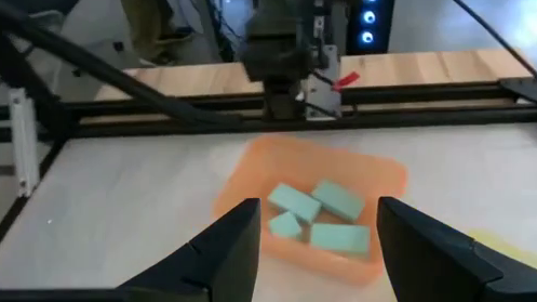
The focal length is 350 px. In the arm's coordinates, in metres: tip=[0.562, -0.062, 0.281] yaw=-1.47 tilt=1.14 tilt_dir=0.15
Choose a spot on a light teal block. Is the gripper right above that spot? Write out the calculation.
Light teal block: at (343, 202)
Going straight down, the gripper lands: below the picture
Gap right in the picture ~ 0.020 m
Gap up in the picture ~ 0.193 m
Picture right, in the arm's axes = (cos(yaw), sin(yaw)) = (cos(-1.47), sin(-1.47)) = (0.101, -0.995)
Picture up, in the arm's axes = (-sin(yaw), cos(yaw)) = (0.995, 0.101)
Move = gap right * picture right + gap up * picture up = 0.020 * (0.101, -0.995) + 0.193 * (0.995, 0.101) = (0.194, 0.000) m
Target = tip + move = (0.562, -0.062) + (0.194, 0.000) = (0.756, -0.062) m
Distance to move = sqrt(0.194**2 + 0.000**2) = 0.194 m
Lined up (within 0.02 m)? 0.194 >= 0.02, so no
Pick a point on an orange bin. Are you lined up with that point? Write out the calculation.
Orange bin: at (285, 159)
Going straight down, the gripper lands: below the picture
Gap right in the picture ~ -0.047 m
Gap up in the picture ~ 0.248 m
Picture right, in the arm's axes = (cos(yaw), sin(yaw)) = (cos(-1.47), sin(-1.47)) = (0.101, -0.995)
Picture up, in the arm's axes = (-sin(yaw), cos(yaw)) = (0.995, 0.101)
Move = gap right * picture right + gap up * picture up = -0.047 * (0.101, -0.995) + 0.248 * (0.995, 0.101) = (0.242, 0.072) m
Target = tip + move = (0.562, -0.062) + (0.242, 0.072) = (0.804, 0.010) m
Distance to move = sqrt(0.242**2 + 0.072**2) = 0.252 m
Lined up (within 0.02 m)? 0.252 >= 0.02, so no
